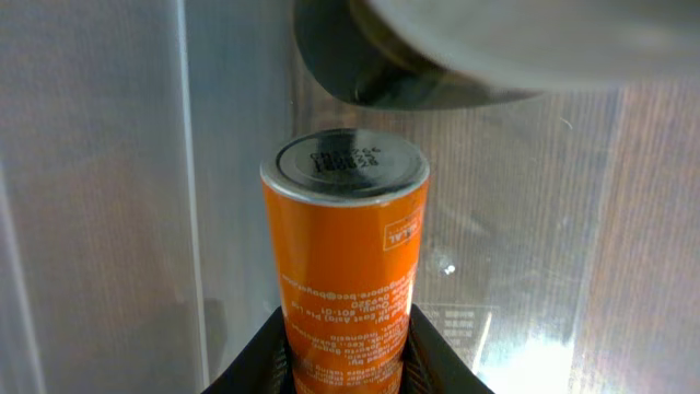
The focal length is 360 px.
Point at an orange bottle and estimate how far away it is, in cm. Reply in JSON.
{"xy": [346, 175], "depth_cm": 6.0}
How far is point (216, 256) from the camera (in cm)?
14.3
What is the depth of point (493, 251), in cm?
13.5
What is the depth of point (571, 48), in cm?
11.6
